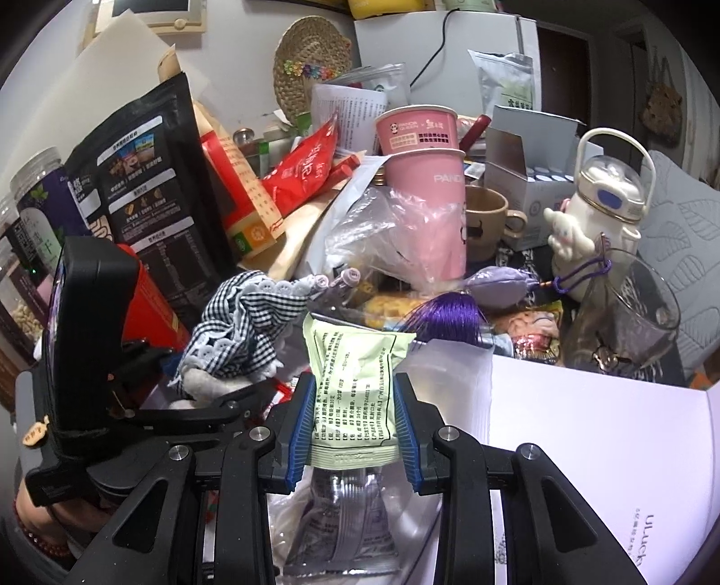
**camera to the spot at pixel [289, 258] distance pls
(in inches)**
~9.9 in

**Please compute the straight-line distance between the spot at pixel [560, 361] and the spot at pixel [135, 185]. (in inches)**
~15.5 in

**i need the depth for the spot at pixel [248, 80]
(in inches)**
~15.8 in

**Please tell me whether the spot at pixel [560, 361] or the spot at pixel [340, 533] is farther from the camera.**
the spot at pixel [560, 361]

